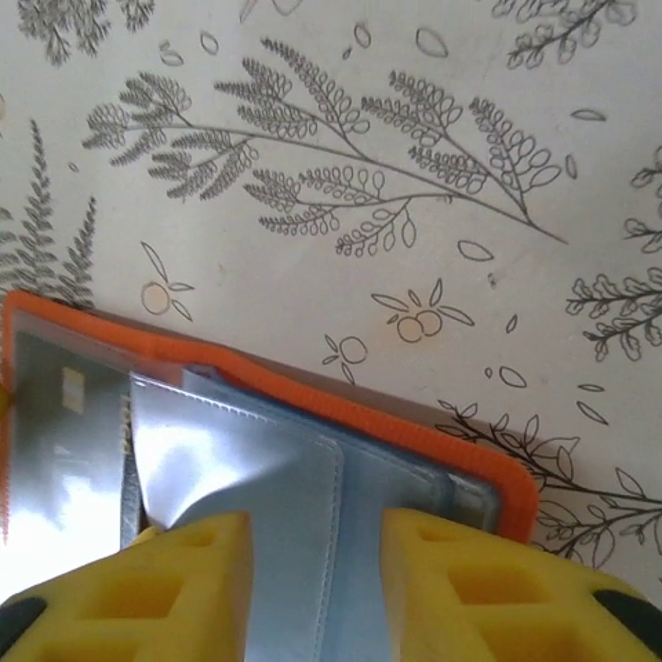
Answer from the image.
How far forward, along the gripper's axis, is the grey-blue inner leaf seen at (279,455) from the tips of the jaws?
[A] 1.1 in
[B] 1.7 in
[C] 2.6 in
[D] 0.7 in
D
